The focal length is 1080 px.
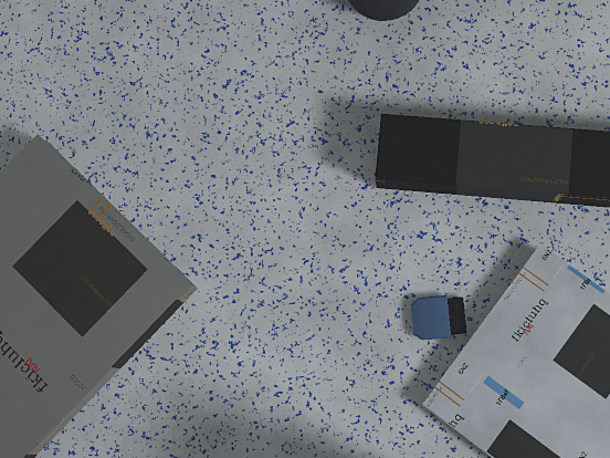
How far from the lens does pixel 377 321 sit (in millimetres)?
788

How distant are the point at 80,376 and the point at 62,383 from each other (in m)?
0.014

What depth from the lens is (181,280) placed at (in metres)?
0.784

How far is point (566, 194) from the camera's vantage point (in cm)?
75.4

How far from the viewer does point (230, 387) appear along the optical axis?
791 millimetres

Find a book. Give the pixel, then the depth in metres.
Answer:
[598, 396], 0.751 metres

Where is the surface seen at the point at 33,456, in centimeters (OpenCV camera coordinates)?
(-19.7, 16.5, 79.1)

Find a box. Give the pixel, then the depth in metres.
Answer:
(529,163), 0.759 metres

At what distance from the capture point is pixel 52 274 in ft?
2.604

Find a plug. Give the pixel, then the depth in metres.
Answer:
(438,316), 0.777 metres

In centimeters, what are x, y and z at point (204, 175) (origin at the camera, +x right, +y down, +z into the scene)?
(-7.6, -4.0, 81.8)

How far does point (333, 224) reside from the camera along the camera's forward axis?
0.802 meters

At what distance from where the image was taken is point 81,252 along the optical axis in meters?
0.794

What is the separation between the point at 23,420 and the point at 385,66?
37.2cm

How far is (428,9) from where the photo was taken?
2.696ft
